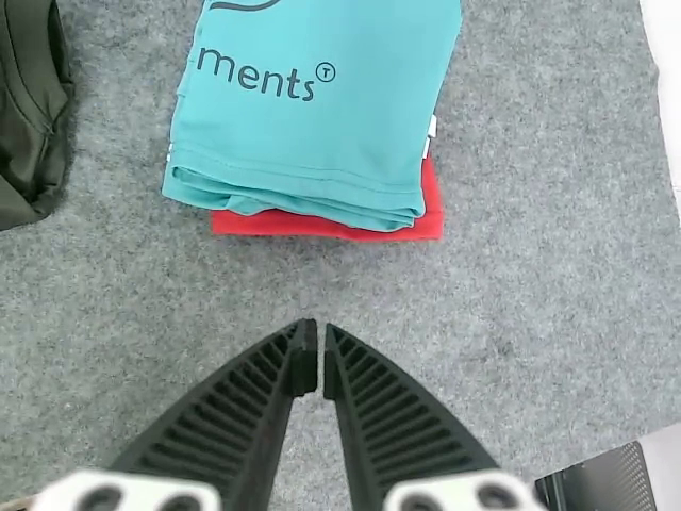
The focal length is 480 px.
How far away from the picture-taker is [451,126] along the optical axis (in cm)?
34.6

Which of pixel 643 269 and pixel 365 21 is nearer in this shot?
pixel 365 21

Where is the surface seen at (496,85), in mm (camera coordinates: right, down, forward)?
(118, -123, 359)

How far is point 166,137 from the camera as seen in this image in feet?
0.936

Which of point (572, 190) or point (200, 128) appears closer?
point (200, 128)

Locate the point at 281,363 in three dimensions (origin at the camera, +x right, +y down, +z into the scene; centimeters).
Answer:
(-1.4, 2.7, 11.8)

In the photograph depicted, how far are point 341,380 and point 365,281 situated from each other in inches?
8.20

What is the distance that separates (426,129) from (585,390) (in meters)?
0.243

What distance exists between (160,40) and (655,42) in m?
0.403

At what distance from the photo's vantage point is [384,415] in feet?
0.316

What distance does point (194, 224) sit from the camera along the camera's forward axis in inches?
11.36

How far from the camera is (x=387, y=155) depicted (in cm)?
27.8

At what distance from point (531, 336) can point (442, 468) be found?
30.9 cm

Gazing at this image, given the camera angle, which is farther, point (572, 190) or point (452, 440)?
point (572, 190)

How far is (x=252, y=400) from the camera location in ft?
0.331

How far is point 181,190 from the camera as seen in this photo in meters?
0.259

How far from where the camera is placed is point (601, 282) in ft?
1.258
